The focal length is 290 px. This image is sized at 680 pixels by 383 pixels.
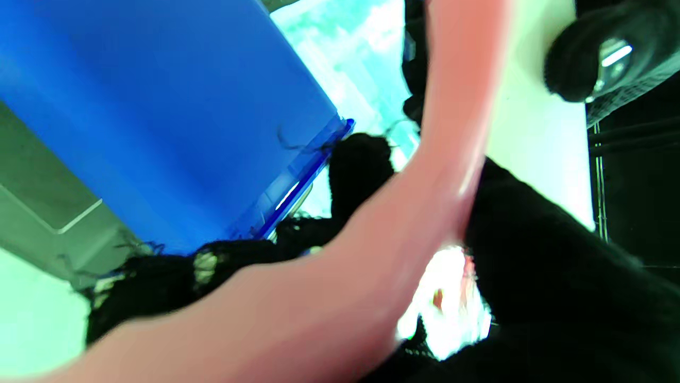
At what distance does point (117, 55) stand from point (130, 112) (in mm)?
36

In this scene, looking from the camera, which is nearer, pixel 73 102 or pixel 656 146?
pixel 73 102

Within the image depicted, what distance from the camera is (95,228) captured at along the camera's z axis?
0.38 metres

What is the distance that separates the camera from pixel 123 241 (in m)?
0.39

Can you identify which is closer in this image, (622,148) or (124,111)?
(124,111)

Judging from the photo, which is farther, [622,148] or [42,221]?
[622,148]

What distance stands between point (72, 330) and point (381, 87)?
802 mm

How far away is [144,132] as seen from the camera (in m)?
0.19

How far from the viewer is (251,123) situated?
9.34 inches

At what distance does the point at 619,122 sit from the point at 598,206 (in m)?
0.92

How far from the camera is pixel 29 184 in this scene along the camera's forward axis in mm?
351

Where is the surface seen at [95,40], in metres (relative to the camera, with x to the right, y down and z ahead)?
(-0.143, -0.094, 0.173)

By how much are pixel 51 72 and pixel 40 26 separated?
0.93 inches

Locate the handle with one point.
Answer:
(425, 202)

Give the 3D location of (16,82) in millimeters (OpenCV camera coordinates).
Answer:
(-212, -76, 191)

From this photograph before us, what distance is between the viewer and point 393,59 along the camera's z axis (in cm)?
86.3

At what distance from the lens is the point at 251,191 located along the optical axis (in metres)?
0.23

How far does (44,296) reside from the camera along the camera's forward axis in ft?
1.12
